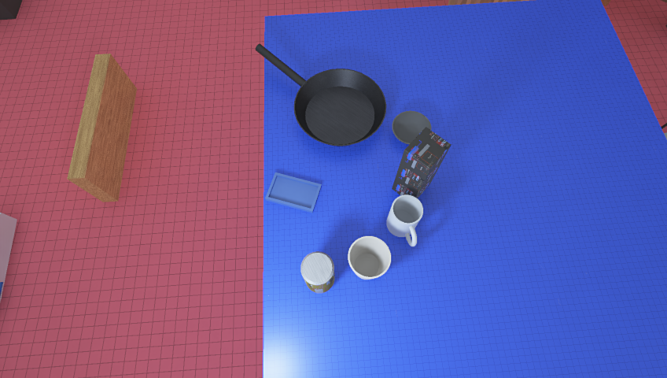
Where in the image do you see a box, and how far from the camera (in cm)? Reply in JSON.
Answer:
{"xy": [420, 163], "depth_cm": 75.8}

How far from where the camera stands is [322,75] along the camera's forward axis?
103.7 cm

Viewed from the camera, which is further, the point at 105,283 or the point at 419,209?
the point at 105,283

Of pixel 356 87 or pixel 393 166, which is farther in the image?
pixel 356 87

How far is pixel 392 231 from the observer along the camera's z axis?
34.72 inches

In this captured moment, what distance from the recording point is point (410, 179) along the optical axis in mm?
837

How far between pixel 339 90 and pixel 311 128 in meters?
0.142

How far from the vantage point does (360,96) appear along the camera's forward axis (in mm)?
1050

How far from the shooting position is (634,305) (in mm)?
830

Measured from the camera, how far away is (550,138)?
3.267 feet

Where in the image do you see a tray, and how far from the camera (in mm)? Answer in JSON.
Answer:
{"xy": [293, 192], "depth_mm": 941}

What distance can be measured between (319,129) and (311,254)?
38.2 centimetres

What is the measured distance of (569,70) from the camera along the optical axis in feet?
3.552

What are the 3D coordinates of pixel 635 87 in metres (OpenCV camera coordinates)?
(0.833, -0.281, 1.058)

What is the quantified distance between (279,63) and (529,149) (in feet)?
2.268

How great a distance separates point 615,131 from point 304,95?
822mm

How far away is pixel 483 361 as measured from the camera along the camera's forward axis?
2.591ft

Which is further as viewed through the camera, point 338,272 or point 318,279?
point 338,272

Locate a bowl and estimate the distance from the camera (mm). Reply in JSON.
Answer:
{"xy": [409, 125], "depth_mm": 1012}

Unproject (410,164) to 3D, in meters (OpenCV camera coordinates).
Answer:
(0.160, -0.049, 0.789)

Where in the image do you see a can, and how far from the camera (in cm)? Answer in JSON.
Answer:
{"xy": [318, 272], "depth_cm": 74.5}
